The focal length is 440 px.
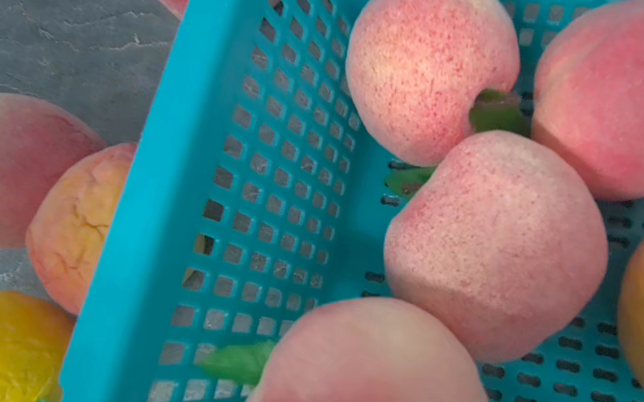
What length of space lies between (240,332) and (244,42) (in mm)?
96

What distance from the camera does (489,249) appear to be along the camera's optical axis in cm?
13.1

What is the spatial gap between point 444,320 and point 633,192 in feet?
0.273

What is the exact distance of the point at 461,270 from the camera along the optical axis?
0.135 meters

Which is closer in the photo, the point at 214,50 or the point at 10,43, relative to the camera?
the point at 214,50

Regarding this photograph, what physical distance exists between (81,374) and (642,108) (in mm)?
184

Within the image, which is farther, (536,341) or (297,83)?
(297,83)

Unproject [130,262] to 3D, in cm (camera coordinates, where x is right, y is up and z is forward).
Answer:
(-5.2, -1.6, 13.3)

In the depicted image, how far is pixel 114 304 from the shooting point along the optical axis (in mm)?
131

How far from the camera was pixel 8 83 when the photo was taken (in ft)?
1.058

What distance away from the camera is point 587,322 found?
0.178m

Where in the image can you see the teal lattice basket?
(261, 192)

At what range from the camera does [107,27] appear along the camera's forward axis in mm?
312

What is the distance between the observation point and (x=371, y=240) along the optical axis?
21.6cm

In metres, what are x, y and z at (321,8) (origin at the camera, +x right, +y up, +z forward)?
(0.001, 0.075, 0.187)

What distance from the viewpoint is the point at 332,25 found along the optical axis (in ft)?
0.637

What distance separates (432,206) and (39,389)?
0.175 m

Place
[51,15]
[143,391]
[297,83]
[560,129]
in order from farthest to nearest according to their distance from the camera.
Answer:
1. [51,15]
2. [297,83]
3. [560,129]
4. [143,391]
